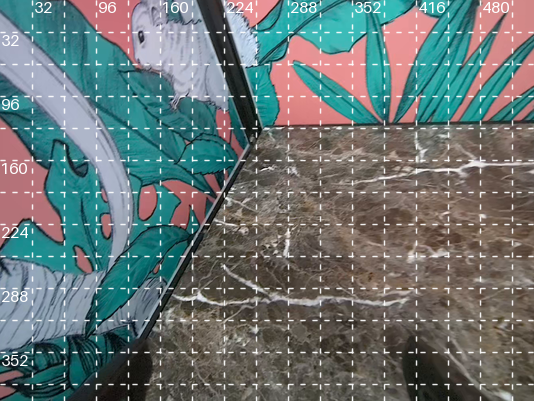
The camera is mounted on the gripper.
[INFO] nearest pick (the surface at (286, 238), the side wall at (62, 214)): The side wall at (62, 214).
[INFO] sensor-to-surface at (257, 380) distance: 27.0 centimetres.
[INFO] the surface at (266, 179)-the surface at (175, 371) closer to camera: The surface at (175, 371).
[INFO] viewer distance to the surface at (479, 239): 29.6 centimetres.
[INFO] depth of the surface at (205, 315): 32.9 centimetres.
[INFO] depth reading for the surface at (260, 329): 30.1 centimetres.
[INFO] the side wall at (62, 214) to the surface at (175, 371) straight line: 19.6 centimetres.
